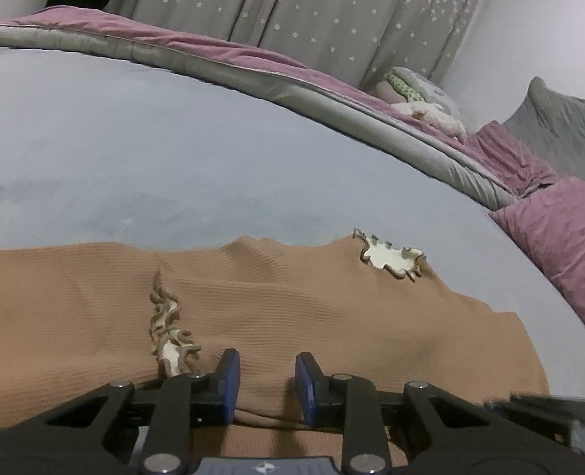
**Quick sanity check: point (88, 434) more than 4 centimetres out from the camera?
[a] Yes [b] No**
[a] Yes

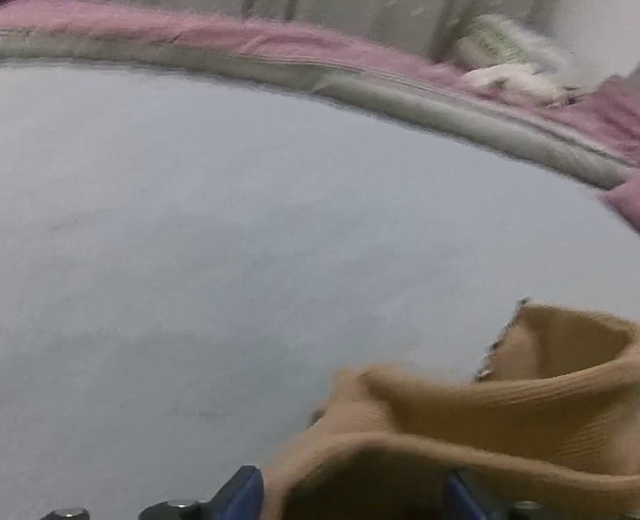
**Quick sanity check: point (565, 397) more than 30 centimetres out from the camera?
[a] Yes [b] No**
[b] No

